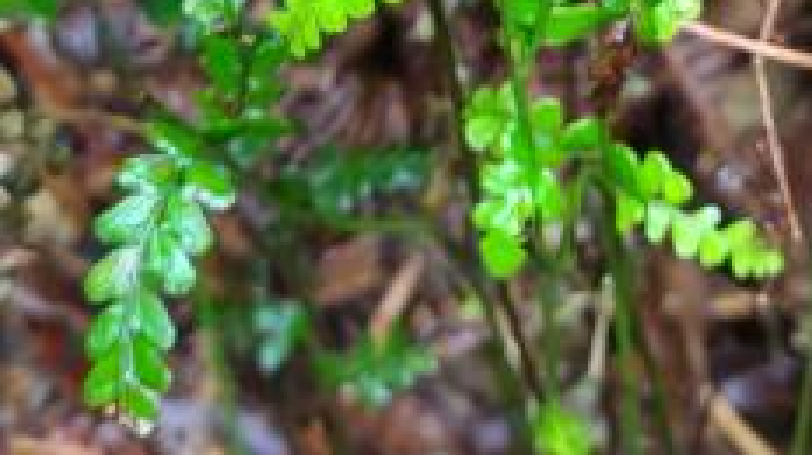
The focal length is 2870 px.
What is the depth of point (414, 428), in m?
0.65
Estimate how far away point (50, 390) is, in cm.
64.2
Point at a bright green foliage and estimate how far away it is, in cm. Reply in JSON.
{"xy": [148, 267], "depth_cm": 41.8}
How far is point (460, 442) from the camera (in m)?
0.65
